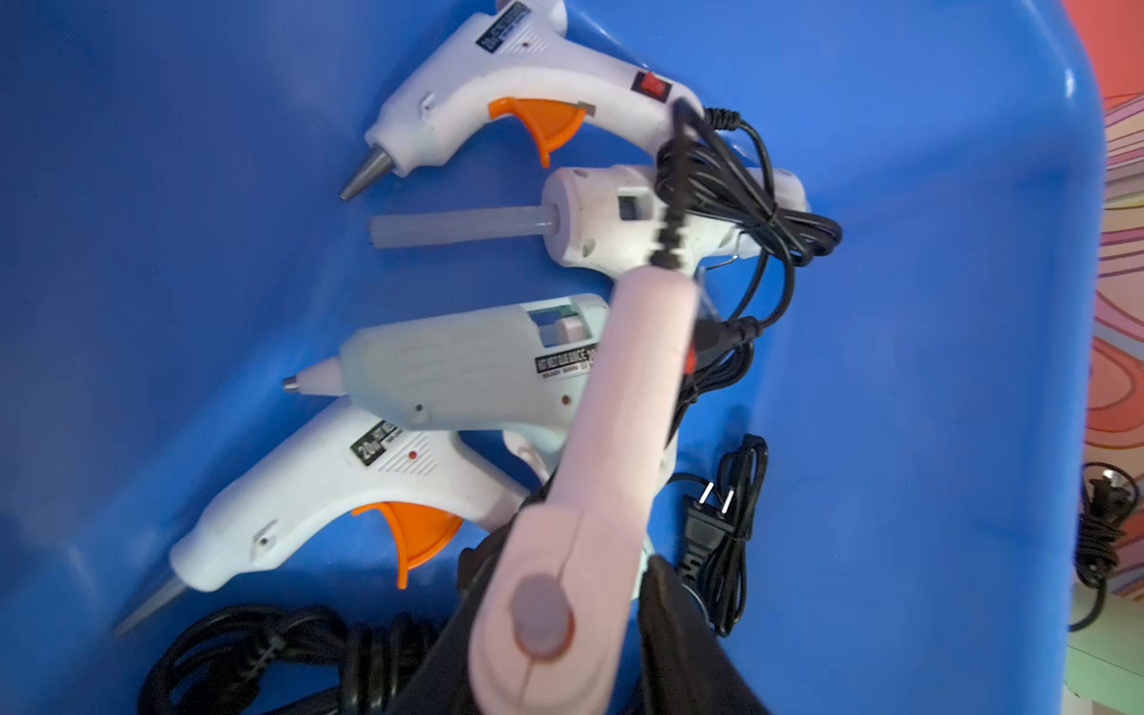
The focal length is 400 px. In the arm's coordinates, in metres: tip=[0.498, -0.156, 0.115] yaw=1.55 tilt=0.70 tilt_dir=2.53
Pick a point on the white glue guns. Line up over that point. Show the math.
White glue guns: at (496, 94)
Going straight down, the gripper lands at: (502, 504)
Gap right in the picture ≈ -0.005 m
Gap up in the picture ≈ 0.158 m
Picture right, in the arm's axes = (cos(yaw), sin(yaw)) = (cos(1.55), sin(1.55)) = (0.021, 1.000)
Picture up, in the arm's axes = (-sin(yaw), cos(yaw)) = (-1.000, 0.021)
Move = gap right * picture right + gap up * picture up = -0.005 * (0.021, 1.000) + 0.158 * (-1.000, 0.021) = (-0.158, -0.002) m
New position = tip + move = (0.498, -0.156) + (-0.158, -0.002) = (0.340, -0.158) m
Distance to move = sqrt((-0.158)^2 + (-0.002)^2) = 0.158 m
Already lined up (within 0.02 m)? 0.158 >= 0.02, so no
